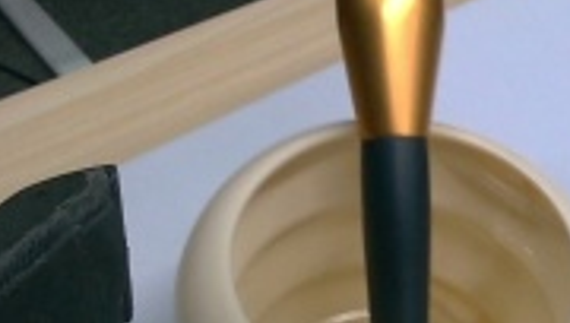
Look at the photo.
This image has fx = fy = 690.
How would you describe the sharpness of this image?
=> The image is somewhat soft and blurry, with little fine detail.
Estimate depth: the brush @ (391, 39).
=> 16.3 cm.
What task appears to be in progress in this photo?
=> An item appears to be in the process of being placed into or removed from a round container.
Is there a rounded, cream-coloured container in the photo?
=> Yes, a rounded, cream-coloured container is visible.
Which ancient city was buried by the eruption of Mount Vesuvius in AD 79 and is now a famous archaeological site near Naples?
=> The city was Pompeii.
